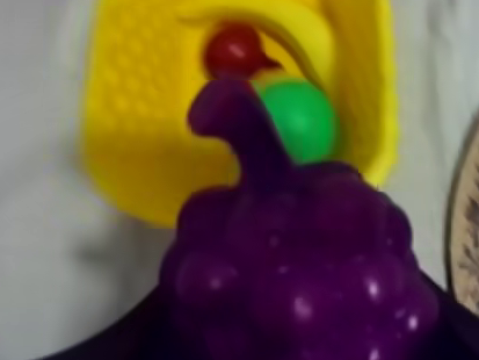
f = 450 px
**Question:** Confirm or deny: the small red fruit is wider than 94 mm.
**Answer:** no

**Question:** Can you estimate how far the banana at column 284, row 18 is from the green pear at column 302, row 117? No need to be exact.
**Answer:** 103 mm

